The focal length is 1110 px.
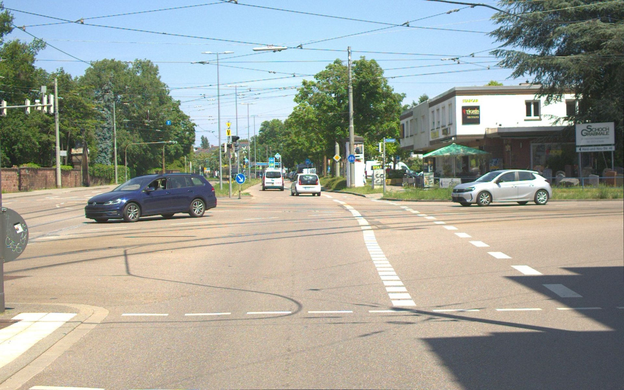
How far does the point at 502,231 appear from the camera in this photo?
26003 mm

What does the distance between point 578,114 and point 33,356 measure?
7092 cm

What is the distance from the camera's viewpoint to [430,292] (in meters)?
13.7

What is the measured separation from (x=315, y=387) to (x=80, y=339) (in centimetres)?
309

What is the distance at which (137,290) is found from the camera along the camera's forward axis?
14377mm

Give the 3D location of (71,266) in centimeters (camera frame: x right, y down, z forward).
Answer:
(-379, 120, 1773)

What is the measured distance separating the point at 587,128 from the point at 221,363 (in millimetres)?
57398

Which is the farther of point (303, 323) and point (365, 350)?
point (303, 323)

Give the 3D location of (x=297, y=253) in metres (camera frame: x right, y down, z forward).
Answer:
(-0.22, 1.13, 20.51)

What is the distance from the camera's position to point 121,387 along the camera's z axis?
797 centimetres

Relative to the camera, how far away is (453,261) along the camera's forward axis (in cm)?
1827

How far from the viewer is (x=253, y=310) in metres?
12.2

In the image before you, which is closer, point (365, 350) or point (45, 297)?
point (365, 350)

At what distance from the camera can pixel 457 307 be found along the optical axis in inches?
484

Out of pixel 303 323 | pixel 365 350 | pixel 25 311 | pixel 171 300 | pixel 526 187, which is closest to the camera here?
pixel 365 350

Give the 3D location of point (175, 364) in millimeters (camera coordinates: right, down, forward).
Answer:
(-1094, 1394, 9031)

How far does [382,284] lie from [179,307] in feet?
10.8

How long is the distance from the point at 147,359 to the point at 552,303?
5232 mm

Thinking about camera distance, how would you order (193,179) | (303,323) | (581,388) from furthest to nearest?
(193,179) > (303,323) > (581,388)

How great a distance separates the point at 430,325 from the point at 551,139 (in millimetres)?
58236

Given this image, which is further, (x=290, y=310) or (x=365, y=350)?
(x=290, y=310)

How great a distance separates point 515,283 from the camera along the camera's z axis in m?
14.7

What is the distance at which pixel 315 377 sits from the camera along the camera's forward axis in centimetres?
840
